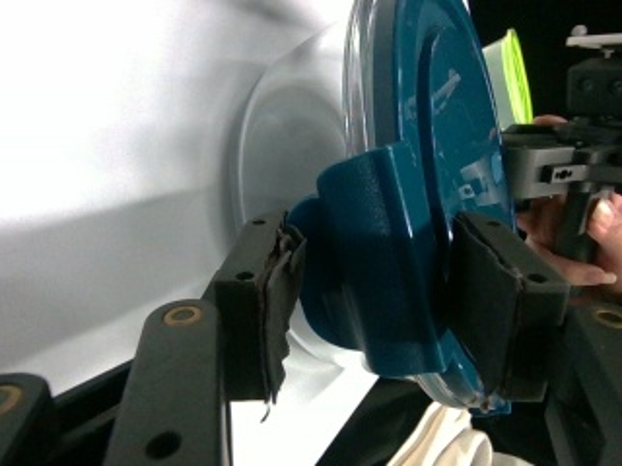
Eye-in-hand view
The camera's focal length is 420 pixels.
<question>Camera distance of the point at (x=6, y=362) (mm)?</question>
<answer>83</answer>
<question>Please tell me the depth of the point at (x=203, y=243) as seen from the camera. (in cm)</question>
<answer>12.8</answer>
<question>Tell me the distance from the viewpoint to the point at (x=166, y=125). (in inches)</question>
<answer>4.8</answer>
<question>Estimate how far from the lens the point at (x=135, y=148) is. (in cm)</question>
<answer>11.3</answer>
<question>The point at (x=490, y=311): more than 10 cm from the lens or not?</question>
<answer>Nope</answer>
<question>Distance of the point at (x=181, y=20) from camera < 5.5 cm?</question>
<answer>Nope</answer>
